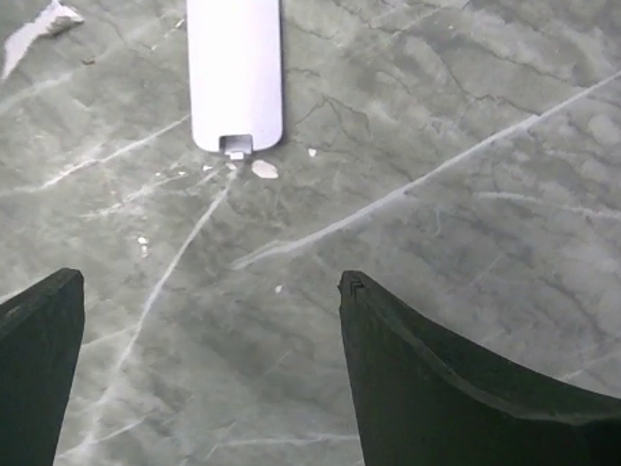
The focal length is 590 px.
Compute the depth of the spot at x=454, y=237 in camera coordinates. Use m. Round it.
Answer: approximately 0.19 meters
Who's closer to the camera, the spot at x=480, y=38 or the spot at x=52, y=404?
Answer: the spot at x=52, y=404
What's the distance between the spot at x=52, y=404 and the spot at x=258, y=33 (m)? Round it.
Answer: approximately 0.11 meters
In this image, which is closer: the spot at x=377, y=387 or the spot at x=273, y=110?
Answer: the spot at x=377, y=387
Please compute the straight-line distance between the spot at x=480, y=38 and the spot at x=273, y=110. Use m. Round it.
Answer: approximately 0.06 meters
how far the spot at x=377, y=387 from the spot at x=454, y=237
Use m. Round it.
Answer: approximately 0.08 meters
